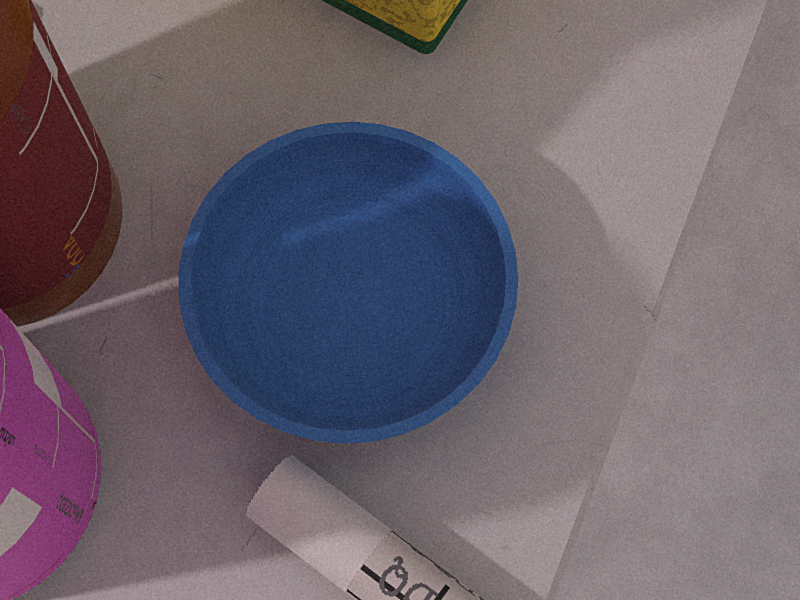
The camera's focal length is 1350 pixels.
How far off is the battery located at column 346, row 539 from whoever took this picture? The battery located at column 346, row 539 has a depth from the camera of 31.4 cm.
which is nearer, the bowl located at column 348, row 282 or the point at column 752, row 114 Measured from the camera, the closer of the bowl located at column 348, row 282 and the point at column 752, row 114 is the bowl located at column 348, row 282.
The point at column 777, row 301 is further than the point at column 403, row 13 by how much? The camera's distance to the point at column 777, row 301 is greater than its distance to the point at column 403, row 13 by 96.2 cm.
camera to the point at column 96, row 119 distance pls The picture puts the point at column 96, row 119 at a depth of 36.8 cm.
Please report the distance between the lens and the point at column 282, row 472. In this image, the depth of the point at column 282, row 472 is roughly 32.0 cm.
Please verify whether the lens is less than 48 cm from the point at column 403, row 468. (Y/N) Y
Can you tell how far the point at column 196, row 250 is from the camera? Seen from the camera, the point at column 196, row 250 lies at a depth of 33.2 cm.
How far off is the bowl located at column 348, row 282 from the battery located at column 346, row 539? The battery located at column 346, row 539 and the bowl located at column 348, row 282 are 7.0 cm apart.
